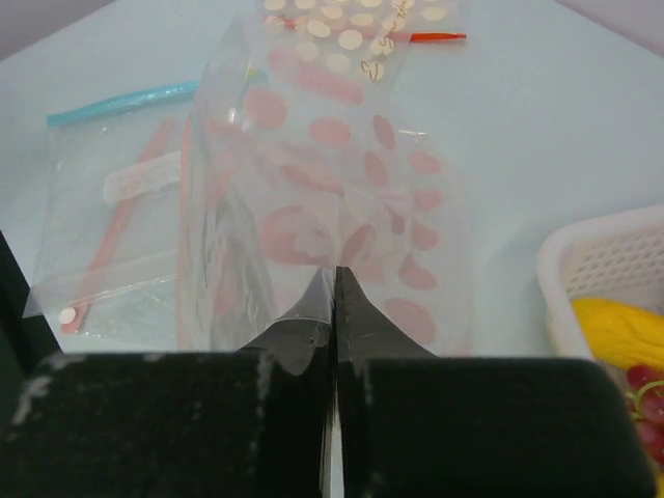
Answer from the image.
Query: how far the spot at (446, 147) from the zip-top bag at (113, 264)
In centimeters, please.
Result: 39.1
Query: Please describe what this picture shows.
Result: A dark two-fingered gripper is positioned at a translucent plastic bag with pinkish spots on a pale surface, with other clear plastic bags beyond it and a white basket holding yellow and dark red items at the right.
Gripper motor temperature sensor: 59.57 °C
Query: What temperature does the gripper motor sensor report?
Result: The gripper motor sensor reports a temperature of 59.57 °C.
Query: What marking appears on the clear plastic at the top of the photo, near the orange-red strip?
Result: Pale round dots and handwritten-style lettering
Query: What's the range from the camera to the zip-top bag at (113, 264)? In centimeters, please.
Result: 40.7
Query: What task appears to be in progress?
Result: Grasping or handling a plastic bag
